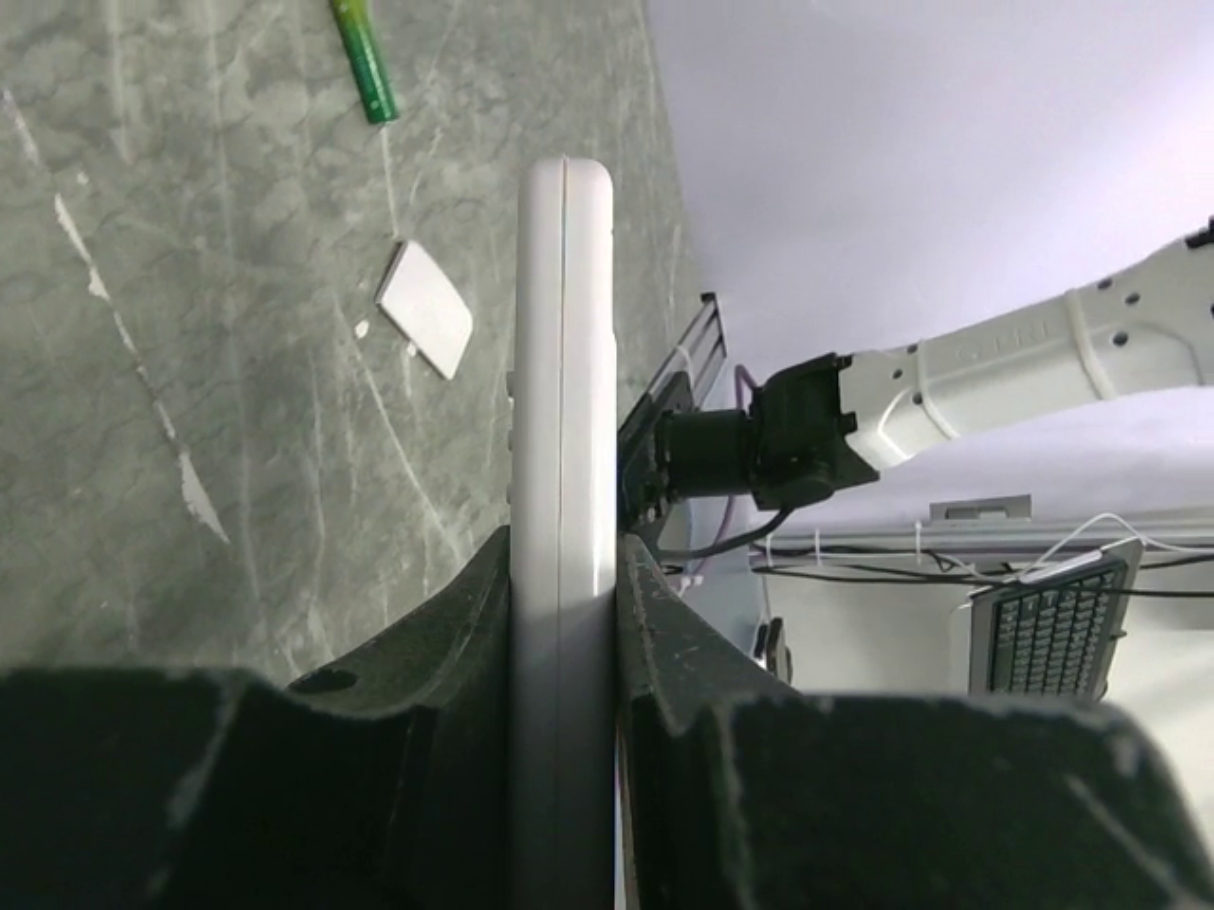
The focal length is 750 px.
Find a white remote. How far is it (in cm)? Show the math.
Pixel: (562, 491)
Endpoints: (511, 534), (615, 534)
Size in pixels = 615 - 511 = 104 px
Real size ≈ 1.6 cm
Depth = focal length · real size / size in pixels = 750 · 1.6 / 104 = 11.5 cm
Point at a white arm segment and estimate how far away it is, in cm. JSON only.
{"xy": [1131, 332], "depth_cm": 36.6}
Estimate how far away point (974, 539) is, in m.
0.789
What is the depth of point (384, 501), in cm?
26.0
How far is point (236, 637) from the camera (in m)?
0.199
